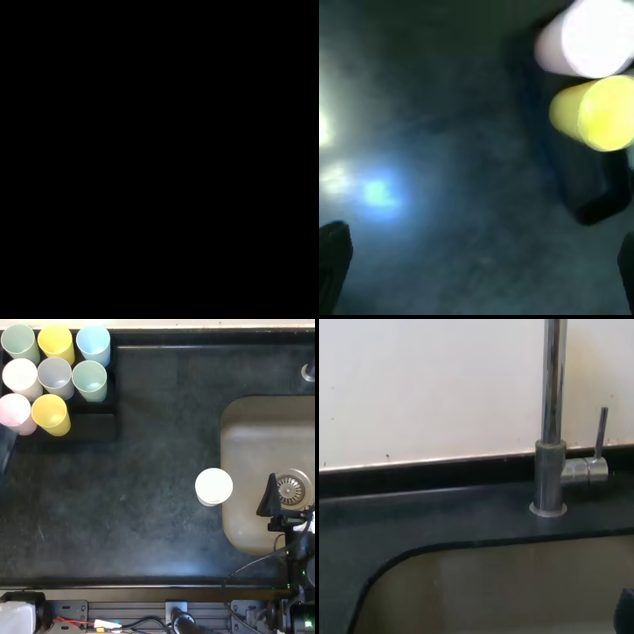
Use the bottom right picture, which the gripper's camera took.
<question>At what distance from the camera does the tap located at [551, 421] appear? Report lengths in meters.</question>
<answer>0.384 m, roughly.</answer>
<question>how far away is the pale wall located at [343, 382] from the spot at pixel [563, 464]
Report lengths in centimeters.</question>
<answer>It's about 32.1 cm.</answer>
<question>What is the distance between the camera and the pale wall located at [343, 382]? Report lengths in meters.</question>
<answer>Somewhere near 0.450 m.</answer>
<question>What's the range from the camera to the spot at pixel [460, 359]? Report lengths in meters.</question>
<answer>That's 0.449 m.</answer>
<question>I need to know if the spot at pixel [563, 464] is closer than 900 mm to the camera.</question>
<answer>Yes</answer>
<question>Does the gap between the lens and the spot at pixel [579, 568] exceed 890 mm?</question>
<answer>No</answer>
